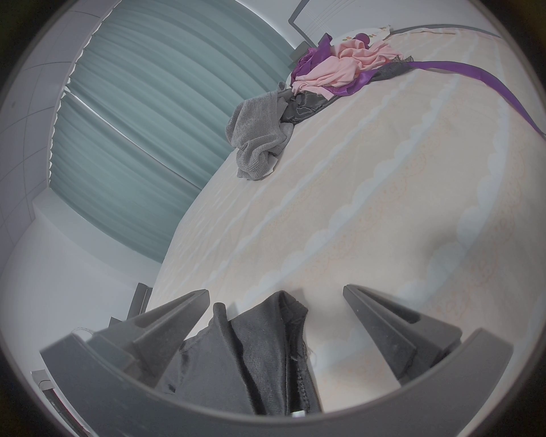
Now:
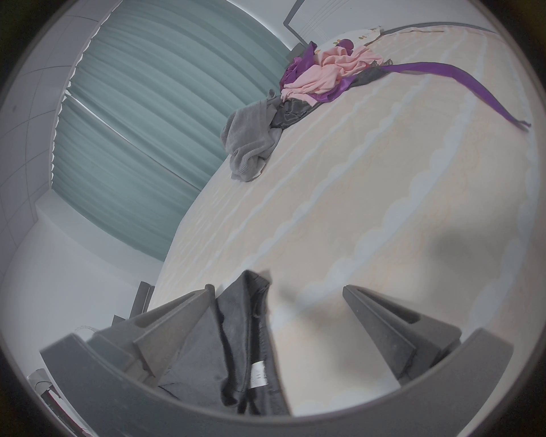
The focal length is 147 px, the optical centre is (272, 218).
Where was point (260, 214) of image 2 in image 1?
[280, 219]
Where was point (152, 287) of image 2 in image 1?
[149, 288]
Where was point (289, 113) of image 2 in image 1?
[302, 106]
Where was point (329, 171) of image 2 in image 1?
[372, 168]
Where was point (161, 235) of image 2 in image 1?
[160, 236]
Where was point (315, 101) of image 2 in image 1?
[331, 94]
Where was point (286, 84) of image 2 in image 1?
[298, 77]
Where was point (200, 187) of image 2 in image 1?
[202, 187]
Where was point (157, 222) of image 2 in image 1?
[155, 222]
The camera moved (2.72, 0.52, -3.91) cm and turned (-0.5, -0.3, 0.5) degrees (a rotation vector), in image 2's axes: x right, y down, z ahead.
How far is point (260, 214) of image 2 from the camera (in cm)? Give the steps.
Match in image 1: (280, 219)
Lens distortion: small
With the camera's turn undone = (280, 219) rotated by (0.5, 0.3, -0.5) degrees = (281, 218)
Disparity in x = 281 - 260 = 21 px
Pixels from centre = 281 - 272 = 9 px
Depth = (focal length * move right - pixels from centre * move ahead) / disparity = (147 * 2.72 - 9 * (-3.91)) / 21 = (399.84 - (-35.19)) / 21 = 435.03 / 21 = 20.7 cm
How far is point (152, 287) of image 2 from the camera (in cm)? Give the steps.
Match in image 1: (149, 288)
Lens distortion: too large to triangulate
Estimated depth ~ 174.7 cm
